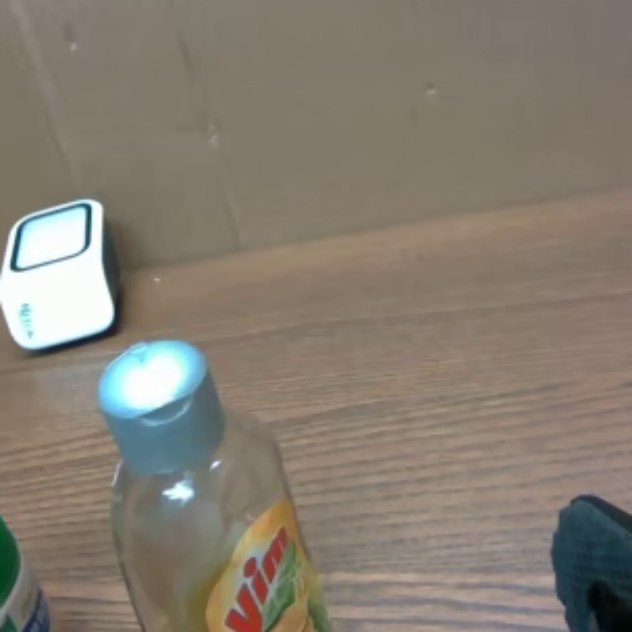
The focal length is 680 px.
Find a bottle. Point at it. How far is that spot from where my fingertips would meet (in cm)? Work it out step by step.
Where the fingertips would meet: pixel (231, 527), depth ≈ 9.5 cm
Bottle: pixel (208, 541), depth ≈ 18.6 cm
Ahead = object depth − fingertip depth = 18.6 − 9.5 = 9.1 cm
Right of the fingertips ≈ -0.7 cm
Down from the fingertips ≈ 3.7 cm
Total distance = √(ahead² + right² + down²) = √(9.1² + (-0.7)² + 3.7²) = 9.8 cm
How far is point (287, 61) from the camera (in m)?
0.562
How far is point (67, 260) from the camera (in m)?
0.549
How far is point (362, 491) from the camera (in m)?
0.343
